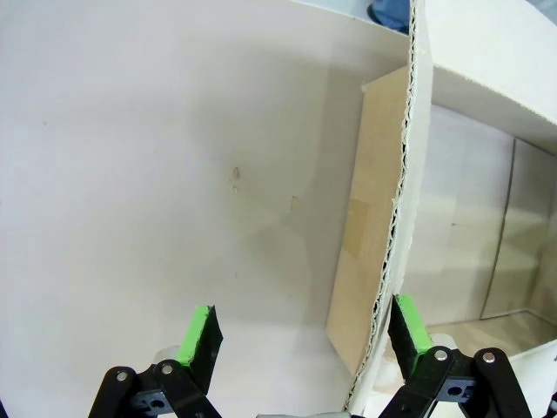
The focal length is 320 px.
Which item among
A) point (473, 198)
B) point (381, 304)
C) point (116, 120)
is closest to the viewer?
point (381, 304)

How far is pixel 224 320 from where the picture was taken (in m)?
0.29

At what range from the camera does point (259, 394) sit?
31.0 centimetres

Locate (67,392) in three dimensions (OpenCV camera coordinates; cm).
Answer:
(-25.0, 21.1, 27.1)

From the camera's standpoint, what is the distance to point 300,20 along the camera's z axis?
0.834 feet

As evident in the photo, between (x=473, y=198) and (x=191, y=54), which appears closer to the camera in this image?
(x=191, y=54)

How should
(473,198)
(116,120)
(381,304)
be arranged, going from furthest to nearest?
(473,198), (116,120), (381,304)

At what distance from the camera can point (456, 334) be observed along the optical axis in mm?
311

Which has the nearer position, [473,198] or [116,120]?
[116,120]

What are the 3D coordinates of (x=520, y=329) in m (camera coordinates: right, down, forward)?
(0.324, 0.155, 0.313)

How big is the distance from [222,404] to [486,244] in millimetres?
366

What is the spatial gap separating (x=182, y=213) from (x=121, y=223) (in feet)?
0.19

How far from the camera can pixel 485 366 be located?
0.262ft

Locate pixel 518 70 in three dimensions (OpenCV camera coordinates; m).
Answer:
(0.210, -0.126, 0.198)

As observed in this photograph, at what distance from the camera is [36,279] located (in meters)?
0.25

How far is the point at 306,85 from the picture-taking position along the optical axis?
26.6 centimetres

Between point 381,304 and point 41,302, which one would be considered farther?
point 41,302

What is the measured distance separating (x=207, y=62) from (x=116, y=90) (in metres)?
0.08

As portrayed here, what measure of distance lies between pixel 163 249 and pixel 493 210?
0.37m

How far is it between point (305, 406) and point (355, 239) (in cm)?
21.4

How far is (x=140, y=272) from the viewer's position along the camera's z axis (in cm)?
26.6

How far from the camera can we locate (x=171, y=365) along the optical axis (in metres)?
0.09

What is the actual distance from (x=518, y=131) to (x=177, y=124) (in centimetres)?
37.1
